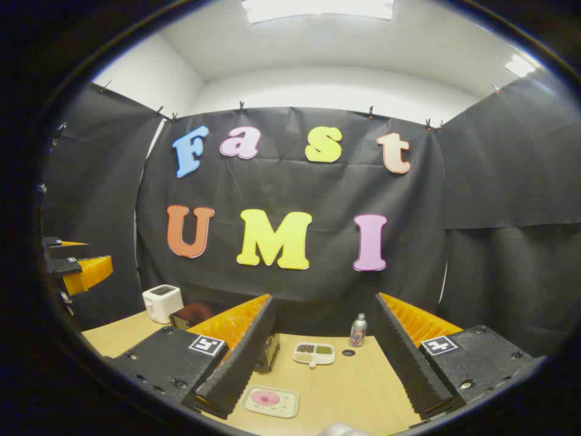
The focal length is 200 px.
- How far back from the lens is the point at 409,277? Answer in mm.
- roughly 759 mm
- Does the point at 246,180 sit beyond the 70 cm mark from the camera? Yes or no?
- yes
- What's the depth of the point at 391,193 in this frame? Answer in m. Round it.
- roughly 0.86 m
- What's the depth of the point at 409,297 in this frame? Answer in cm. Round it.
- roughly 74 cm
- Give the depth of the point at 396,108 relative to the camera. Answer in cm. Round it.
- roughly 103 cm
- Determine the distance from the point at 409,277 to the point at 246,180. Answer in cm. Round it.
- roughly 99 cm
